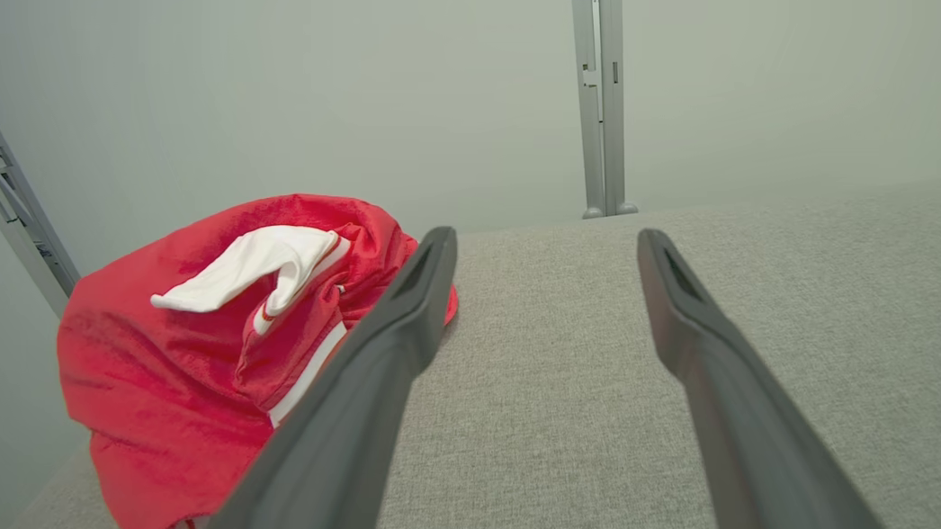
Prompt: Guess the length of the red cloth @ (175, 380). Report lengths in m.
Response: 0.231 meters

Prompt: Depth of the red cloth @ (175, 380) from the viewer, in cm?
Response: 24.5 centimeters

